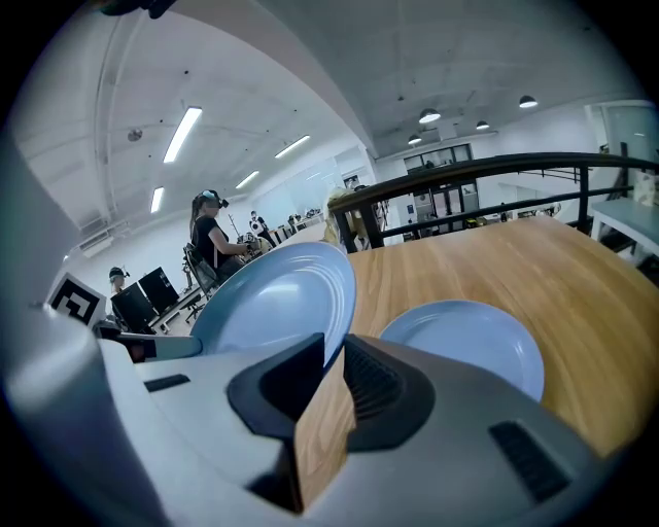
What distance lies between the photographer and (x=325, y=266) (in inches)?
7.00

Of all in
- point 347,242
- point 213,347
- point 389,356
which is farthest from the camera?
point 347,242

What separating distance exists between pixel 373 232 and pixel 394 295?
46.6cm

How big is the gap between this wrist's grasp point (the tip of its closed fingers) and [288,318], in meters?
0.074

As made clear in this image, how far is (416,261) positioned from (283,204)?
570.5 cm

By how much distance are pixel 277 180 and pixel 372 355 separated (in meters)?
6.144

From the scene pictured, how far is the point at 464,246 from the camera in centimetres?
42.6

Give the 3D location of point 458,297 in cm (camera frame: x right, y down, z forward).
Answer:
(26.8, 8.4, 28.2)

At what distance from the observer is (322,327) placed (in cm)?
13.9

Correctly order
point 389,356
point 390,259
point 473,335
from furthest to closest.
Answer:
point 390,259, point 473,335, point 389,356

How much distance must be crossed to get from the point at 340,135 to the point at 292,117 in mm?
1435

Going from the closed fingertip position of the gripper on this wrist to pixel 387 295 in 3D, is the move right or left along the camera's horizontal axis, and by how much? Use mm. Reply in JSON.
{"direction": "right", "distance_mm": 142}

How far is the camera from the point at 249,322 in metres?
0.180

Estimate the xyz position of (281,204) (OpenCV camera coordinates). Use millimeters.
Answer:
(-1994, -2036, 5358)

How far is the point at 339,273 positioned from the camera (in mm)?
158

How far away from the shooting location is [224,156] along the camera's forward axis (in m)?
3.498

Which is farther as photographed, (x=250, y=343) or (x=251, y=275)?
(x=251, y=275)

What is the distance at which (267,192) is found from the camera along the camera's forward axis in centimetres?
528.3

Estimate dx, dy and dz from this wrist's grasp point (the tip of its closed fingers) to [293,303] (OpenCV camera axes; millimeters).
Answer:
(-42, -2, 67)

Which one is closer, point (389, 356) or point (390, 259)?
point (389, 356)

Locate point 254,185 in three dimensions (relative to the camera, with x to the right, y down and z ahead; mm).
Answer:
(-3137, -2862, 5283)

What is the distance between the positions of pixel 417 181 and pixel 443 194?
23.162 ft

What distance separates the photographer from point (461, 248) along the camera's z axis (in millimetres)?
425

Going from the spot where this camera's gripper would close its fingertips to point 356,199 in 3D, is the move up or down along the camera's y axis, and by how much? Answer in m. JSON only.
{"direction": "up", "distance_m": 0.339}

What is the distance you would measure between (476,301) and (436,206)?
7.407 meters

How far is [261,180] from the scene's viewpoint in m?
5.147

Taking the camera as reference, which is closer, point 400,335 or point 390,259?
point 400,335
